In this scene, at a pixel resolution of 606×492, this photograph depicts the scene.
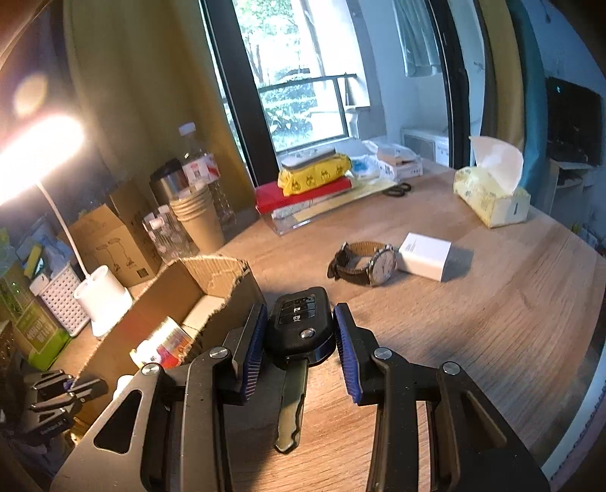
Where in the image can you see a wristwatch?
(367,263)

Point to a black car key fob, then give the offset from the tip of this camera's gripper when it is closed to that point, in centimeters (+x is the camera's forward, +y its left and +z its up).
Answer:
[299, 326], offset (-2.1, 0.1, -0.1)

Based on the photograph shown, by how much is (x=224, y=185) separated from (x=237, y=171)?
0.132ft

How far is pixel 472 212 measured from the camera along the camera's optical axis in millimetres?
300

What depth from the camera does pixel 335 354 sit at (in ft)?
0.646

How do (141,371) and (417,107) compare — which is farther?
(417,107)

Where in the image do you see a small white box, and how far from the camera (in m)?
(426,256), 0.227 m

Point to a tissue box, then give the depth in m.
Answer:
(492, 193), 0.246 m

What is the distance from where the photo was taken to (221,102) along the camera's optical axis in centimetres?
36.3

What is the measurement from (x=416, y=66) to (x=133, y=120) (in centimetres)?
180.6

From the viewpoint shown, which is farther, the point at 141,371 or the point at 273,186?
the point at 273,186

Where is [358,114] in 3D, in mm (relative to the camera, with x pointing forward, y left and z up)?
(1881, -551, 1241)

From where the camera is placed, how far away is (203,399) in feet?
0.179

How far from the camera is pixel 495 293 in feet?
0.605

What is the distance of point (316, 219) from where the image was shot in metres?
0.400

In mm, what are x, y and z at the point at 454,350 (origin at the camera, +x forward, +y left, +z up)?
(160, -138, -92)

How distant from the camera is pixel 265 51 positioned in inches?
70.54

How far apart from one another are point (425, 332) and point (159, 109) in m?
0.559

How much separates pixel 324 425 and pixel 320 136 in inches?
97.23

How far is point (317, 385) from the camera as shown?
0.177 meters

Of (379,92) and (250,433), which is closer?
(250,433)
